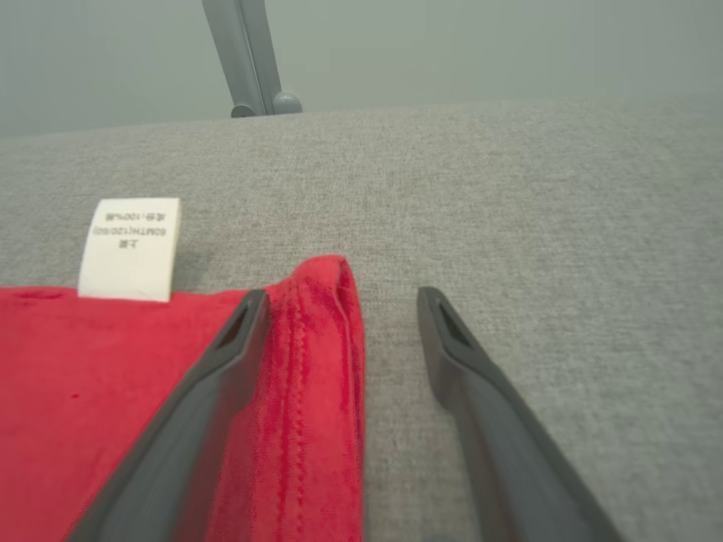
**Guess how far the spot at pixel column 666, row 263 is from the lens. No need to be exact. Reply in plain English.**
The depth of the spot at pixel column 666, row 263 is 0.12 m.

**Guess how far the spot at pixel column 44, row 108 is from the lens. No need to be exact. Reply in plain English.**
The depth of the spot at pixel column 44, row 108 is 0.50 m.

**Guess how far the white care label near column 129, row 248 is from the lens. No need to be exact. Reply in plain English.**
The depth of the white care label near column 129, row 248 is 0.11 m.

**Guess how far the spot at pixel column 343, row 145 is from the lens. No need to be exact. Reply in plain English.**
The depth of the spot at pixel column 343, row 145 is 0.18 m.

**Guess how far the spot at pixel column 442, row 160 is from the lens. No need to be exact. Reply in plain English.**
The depth of the spot at pixel column 442, row 160 is 0.17 m.

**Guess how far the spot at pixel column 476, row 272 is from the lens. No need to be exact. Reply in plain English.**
The depth of the spot at pixel column 476, row 272 is 0.12 m.

